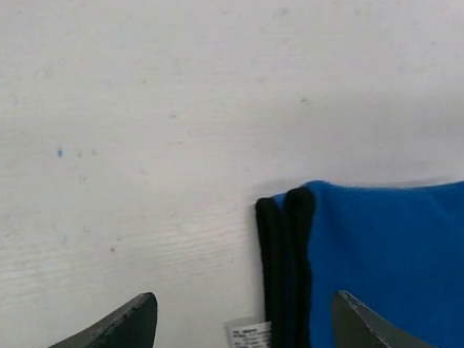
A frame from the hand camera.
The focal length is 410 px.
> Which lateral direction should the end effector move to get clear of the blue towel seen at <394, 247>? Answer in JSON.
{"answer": "left"}
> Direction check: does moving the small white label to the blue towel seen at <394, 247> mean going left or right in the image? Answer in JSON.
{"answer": "right"}
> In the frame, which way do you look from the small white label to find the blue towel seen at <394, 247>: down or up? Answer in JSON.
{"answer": "up"}
